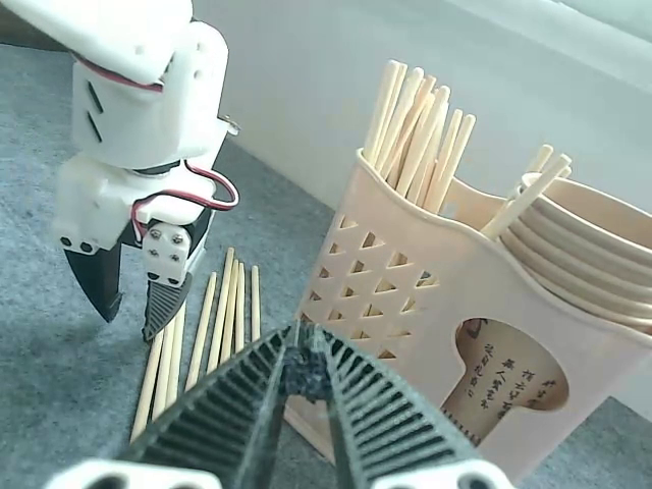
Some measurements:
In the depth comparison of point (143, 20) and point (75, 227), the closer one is point (143, 20).
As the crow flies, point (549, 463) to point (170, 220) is 12.0 inches.
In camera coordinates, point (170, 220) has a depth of 8.1 inches.
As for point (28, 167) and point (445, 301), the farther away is point (28, 167).
